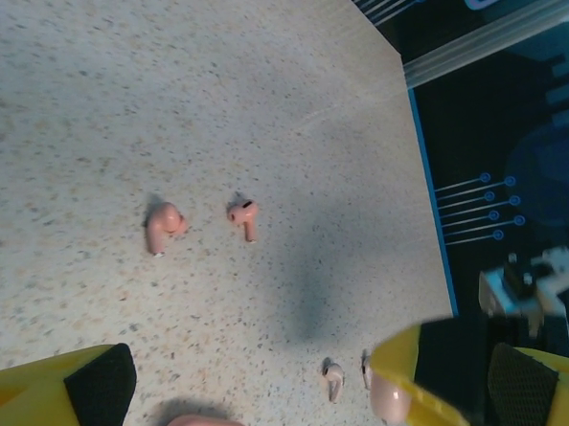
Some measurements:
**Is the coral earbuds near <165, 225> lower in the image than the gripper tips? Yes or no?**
No.

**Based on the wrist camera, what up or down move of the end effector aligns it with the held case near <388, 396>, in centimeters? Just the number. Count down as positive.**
+11.5

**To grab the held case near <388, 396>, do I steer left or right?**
right

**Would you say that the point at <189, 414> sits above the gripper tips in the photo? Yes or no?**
No.

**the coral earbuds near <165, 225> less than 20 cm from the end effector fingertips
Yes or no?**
Yes.

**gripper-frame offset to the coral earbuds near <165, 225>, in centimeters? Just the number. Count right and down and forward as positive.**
(-8.6, +2.4, +12.6)

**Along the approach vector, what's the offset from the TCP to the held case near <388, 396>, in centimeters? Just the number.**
8.4

